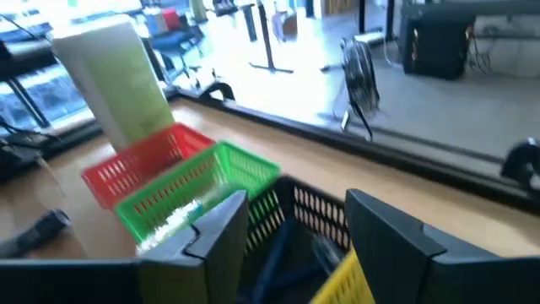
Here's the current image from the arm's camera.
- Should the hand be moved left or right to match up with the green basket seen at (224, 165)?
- left
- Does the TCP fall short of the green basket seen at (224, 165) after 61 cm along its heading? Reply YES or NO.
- NO
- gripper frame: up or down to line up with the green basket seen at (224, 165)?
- down
